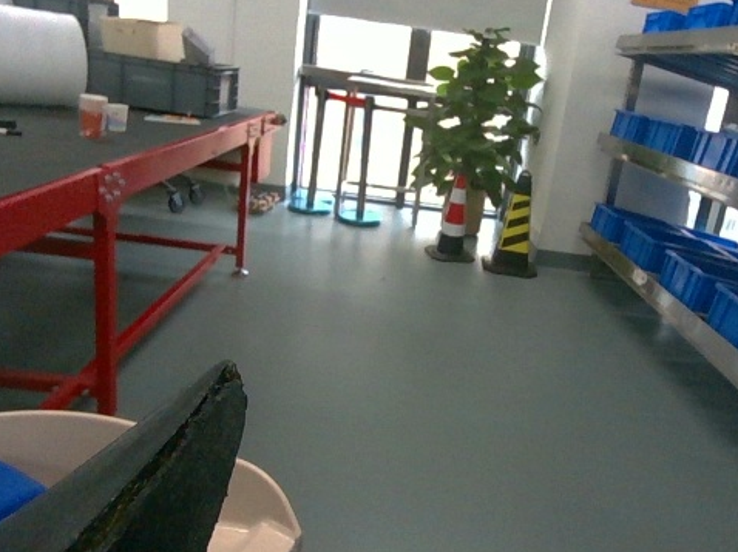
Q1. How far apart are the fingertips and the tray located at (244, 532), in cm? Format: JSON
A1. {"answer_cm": 25.9}

